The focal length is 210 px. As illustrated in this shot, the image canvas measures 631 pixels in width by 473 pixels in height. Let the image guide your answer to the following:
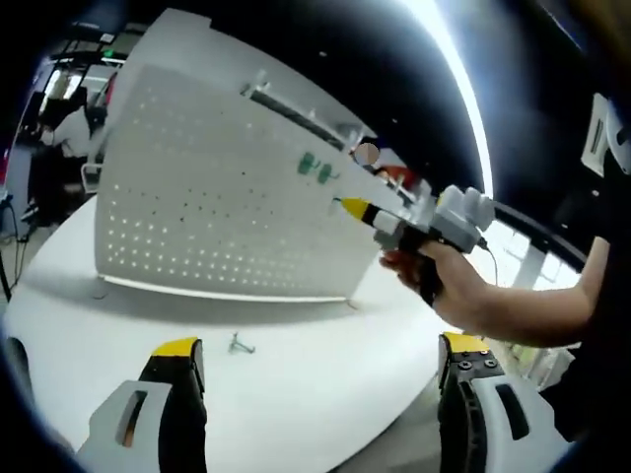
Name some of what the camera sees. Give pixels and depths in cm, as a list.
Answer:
- white table (297, 394): 25.9 cm
- small metal hook (237, 344): 30.3 cm

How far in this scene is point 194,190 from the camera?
0.927ft

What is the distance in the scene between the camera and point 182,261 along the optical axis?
0.32 metres

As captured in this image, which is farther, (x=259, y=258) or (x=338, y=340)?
(x=338, y=340)

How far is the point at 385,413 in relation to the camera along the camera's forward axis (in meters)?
0.26

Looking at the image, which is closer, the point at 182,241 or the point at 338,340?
the point at 182,241

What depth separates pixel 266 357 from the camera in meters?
0.31

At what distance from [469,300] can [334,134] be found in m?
2.77

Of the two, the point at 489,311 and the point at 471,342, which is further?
the point at 489,311

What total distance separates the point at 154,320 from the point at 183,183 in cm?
22.7

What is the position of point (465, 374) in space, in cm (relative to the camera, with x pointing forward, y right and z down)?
(6.0, 6.4, 5.8)

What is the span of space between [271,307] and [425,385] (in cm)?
42.2

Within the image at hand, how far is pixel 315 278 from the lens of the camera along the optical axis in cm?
53.5

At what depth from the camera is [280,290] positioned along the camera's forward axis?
0.48 m

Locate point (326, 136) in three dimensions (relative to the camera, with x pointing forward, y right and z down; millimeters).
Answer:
(2666, 115, -1460)

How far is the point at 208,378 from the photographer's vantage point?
0.703 ft

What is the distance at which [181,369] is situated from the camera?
0.06m

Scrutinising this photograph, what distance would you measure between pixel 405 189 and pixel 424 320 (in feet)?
12.71
